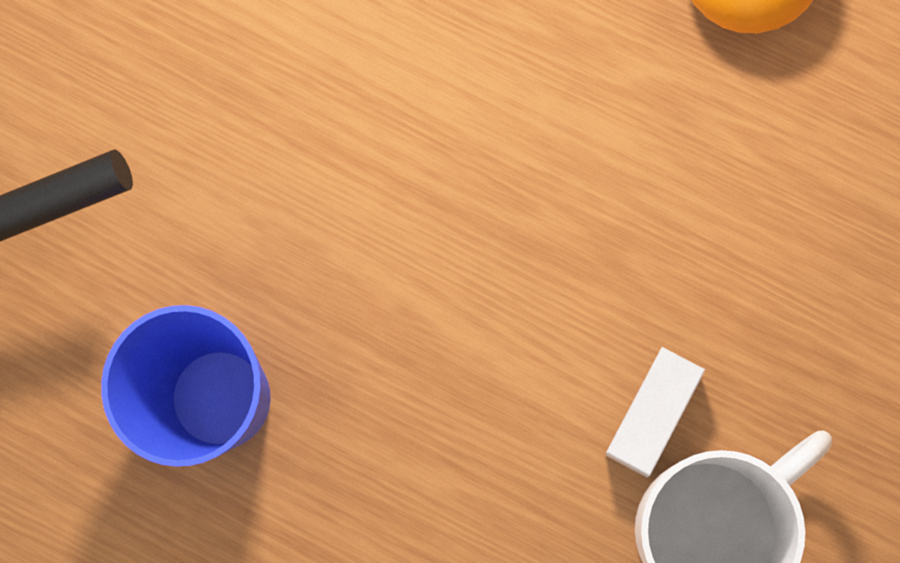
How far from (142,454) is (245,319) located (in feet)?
0.43

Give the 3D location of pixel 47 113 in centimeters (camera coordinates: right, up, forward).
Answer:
(-22.8, 9.5, 101.8)

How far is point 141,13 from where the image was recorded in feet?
3.35

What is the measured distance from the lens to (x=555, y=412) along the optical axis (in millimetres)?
974

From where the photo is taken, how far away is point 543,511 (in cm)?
96.8

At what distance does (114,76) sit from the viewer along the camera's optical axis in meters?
1.02

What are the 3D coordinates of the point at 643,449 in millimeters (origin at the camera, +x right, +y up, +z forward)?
(101, -87, 930)

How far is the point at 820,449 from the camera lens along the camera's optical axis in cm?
87.1

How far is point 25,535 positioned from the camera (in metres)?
0.99

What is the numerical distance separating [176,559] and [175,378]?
0.10 m

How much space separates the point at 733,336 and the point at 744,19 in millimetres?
170

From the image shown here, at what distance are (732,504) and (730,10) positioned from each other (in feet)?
0.86

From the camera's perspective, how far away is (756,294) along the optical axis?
3.198 feet

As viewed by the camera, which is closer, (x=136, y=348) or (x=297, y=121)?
(x=136, y=348)

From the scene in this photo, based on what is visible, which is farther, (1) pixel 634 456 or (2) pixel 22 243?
(2) pixel 22 243

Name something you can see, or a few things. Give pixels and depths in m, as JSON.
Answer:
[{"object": "cup", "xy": [183, 386], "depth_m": 0.987}]

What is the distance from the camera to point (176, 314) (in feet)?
2.96
